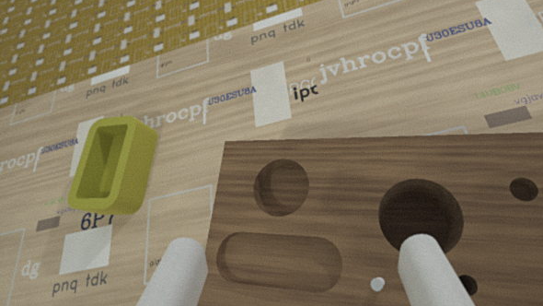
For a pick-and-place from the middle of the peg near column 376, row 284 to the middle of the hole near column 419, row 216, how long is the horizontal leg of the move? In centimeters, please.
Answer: 3.7 centimetres.
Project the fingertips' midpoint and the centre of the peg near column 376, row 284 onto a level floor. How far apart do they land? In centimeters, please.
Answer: 2.4 centimetres.
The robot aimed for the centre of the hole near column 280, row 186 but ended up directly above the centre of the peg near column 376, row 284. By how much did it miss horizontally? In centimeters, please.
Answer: 7.2 centimetres.
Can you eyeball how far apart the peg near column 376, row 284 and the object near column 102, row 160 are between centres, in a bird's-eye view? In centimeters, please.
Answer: 24.9 centimetres.
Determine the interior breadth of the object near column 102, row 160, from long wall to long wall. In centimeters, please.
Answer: 3.7 centimetres.
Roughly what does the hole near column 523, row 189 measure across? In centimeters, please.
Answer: 1.2 centimetres.
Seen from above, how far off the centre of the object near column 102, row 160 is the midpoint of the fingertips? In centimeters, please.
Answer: 22.5 centimetres.
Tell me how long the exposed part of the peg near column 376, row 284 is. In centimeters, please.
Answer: 3.9 centimetres.
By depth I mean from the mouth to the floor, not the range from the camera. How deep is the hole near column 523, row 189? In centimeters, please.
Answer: 1.0 centimetres.
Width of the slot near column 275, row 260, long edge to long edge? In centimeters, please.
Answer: 2.7 centimetres.
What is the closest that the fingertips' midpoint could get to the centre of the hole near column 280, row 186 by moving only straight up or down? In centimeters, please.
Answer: 5.1 centimetres.
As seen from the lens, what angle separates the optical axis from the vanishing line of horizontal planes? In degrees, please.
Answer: 61°.
